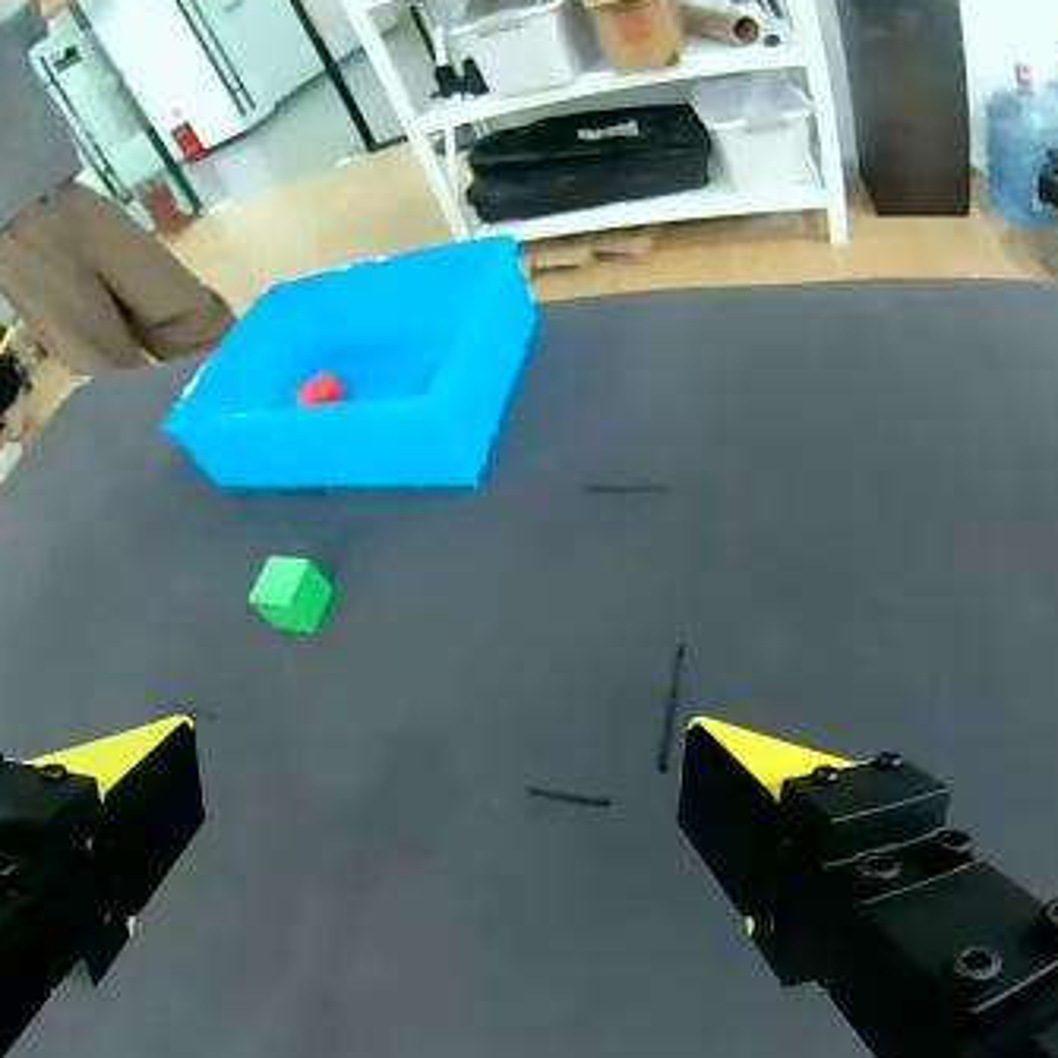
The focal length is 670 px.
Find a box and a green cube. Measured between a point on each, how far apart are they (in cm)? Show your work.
Box: pixel (412, 440), depth ≈ 36.7 cm
Green cube: pixel (285, 592), depth ≈ 35.1 cm
Gap in the image plane ≈ 10.7 cm
Depth gap = 36.7 − 35.1 = 1.6 cm
Distance = √(gap in the image plane² + depth gap²) = √(10.7² + 1.6²) = 10.8 cm
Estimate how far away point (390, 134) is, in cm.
332.1
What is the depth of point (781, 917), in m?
0.069
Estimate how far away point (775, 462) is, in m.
0.320
